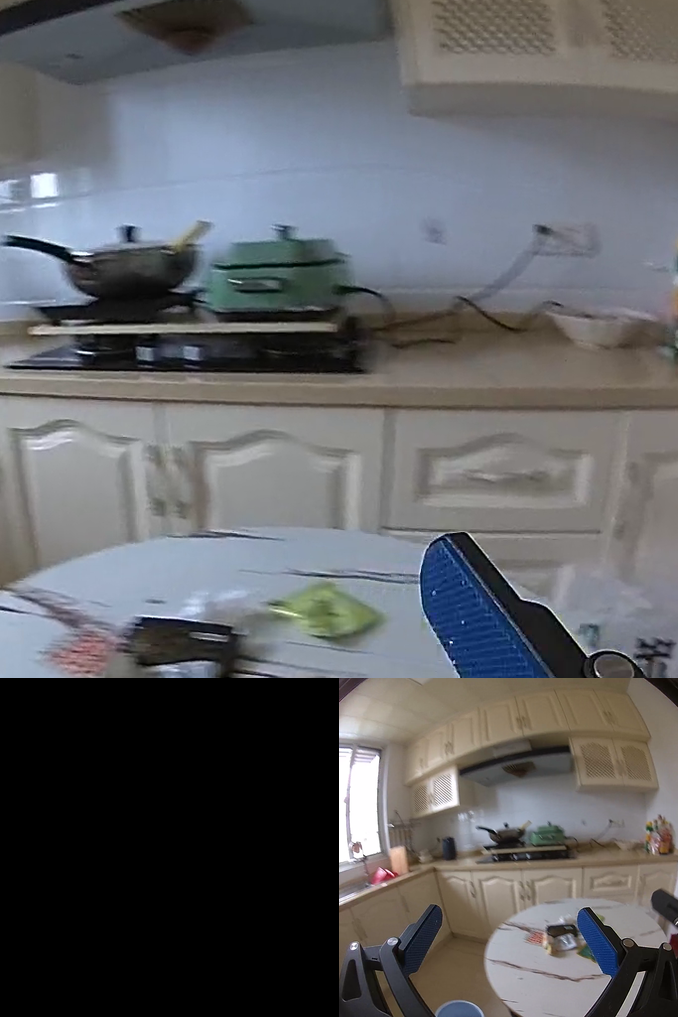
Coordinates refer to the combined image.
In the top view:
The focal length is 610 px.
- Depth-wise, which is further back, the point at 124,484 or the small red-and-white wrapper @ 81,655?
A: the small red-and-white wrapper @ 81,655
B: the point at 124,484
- B
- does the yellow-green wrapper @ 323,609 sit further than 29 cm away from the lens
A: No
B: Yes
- B
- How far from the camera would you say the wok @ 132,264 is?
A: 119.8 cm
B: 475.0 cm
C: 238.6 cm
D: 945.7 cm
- A
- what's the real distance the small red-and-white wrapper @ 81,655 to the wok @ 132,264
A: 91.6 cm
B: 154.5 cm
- A
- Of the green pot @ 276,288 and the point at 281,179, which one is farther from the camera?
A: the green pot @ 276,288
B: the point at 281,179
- B
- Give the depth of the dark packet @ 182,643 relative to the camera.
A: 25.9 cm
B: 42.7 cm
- B
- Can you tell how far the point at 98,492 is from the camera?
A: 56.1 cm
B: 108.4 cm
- B
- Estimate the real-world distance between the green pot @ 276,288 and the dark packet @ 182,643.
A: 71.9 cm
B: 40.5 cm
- A
